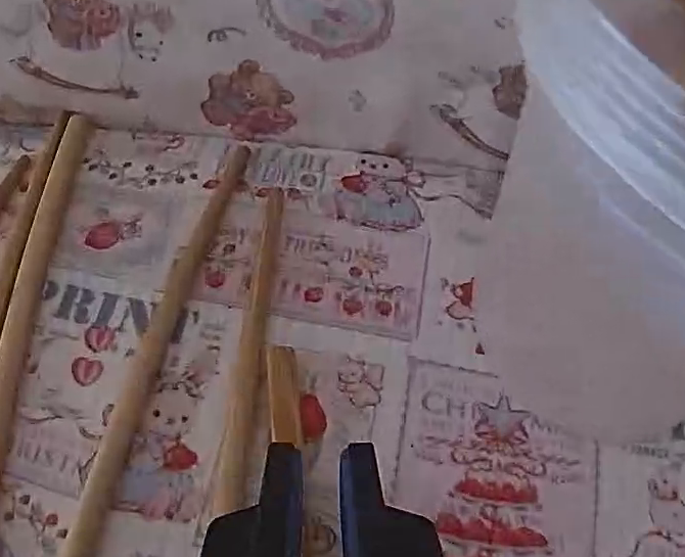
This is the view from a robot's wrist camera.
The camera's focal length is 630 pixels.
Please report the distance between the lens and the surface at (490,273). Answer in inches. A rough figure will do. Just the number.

6

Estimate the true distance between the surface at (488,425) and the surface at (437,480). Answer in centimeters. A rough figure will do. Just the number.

2

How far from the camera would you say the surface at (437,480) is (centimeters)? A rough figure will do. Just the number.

15

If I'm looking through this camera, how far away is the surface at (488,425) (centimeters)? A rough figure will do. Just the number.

15

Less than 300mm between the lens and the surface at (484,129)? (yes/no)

yes

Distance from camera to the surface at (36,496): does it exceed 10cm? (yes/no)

yes

